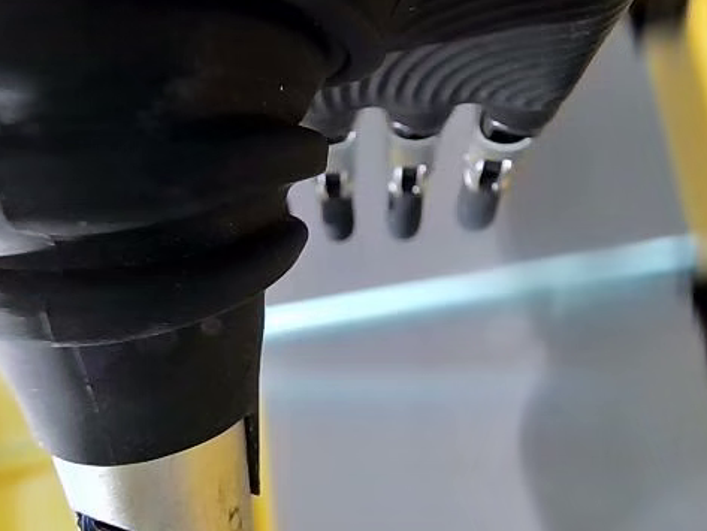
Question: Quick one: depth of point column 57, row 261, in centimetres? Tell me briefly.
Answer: From the lens, point column 57, row 261 is about 5.9 cm away.

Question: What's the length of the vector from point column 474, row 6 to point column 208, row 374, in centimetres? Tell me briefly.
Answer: Measured in 3D, the distance from point column 474, row 6 to point column 208, row 374 is 7.8 cm.

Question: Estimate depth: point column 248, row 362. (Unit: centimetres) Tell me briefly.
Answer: In this image, the depth of point column 248, row 362 is roughly 8.2 cm.

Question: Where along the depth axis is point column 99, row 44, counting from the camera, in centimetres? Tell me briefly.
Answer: The camera sees point column 99, row 44 at a depth of 4.6 cm.

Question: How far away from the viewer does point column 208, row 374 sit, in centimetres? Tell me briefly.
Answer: The distance between the lens and point column 208, row 374 is 7.6 cm.

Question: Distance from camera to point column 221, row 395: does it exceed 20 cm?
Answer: no

